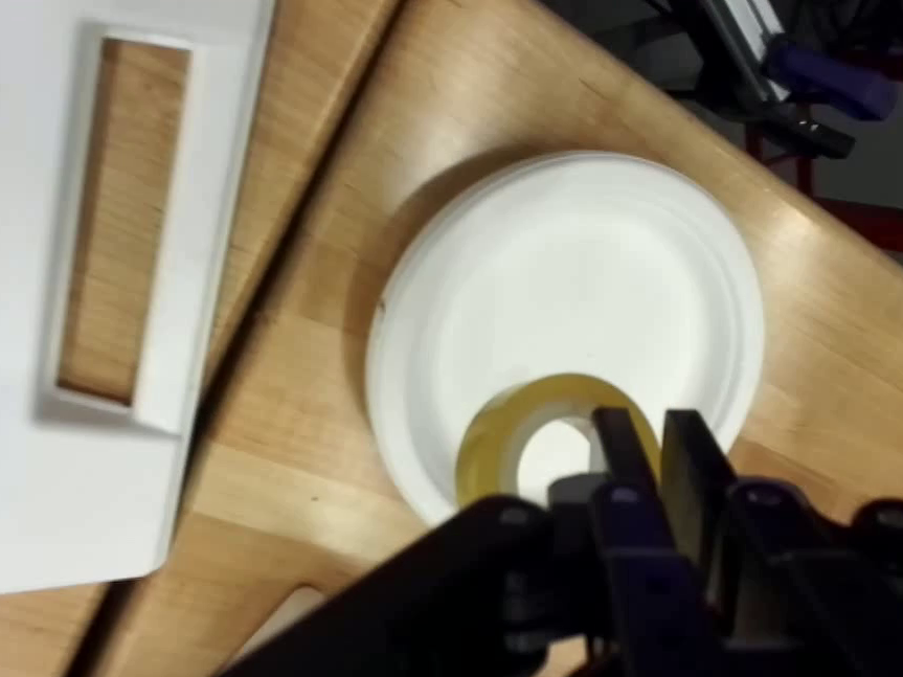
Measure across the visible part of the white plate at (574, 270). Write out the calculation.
Real size ~ 14.5 cm
Edge pixels: (367, 373), (754, 270)
Apparent size = sqrt((754 - 367)**2 + (373 - 270)**2) = 400 px
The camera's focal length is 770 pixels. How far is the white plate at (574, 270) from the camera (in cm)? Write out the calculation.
Depth = focal length * real size / apparent size = 770 * 14.5 / 400 = 27.9 cm
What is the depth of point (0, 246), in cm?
19.2
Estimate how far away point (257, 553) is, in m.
0.280
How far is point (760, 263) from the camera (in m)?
0.314
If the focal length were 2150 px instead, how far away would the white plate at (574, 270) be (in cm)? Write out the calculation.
Depth = focal length * real size / apparent size = 2150 * 14.5 / 400 = 77.9 cm
